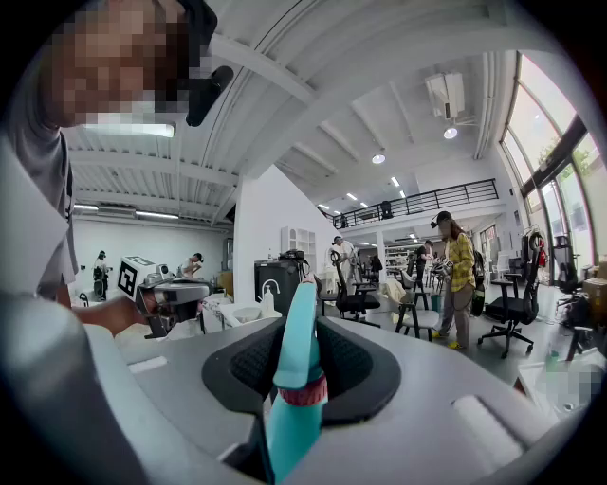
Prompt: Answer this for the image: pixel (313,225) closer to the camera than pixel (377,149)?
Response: yes

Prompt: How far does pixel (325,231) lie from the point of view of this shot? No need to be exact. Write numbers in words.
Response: four hundred seventy-nine centimetres

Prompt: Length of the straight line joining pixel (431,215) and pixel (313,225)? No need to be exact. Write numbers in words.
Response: four hundred eighty-six centimetres

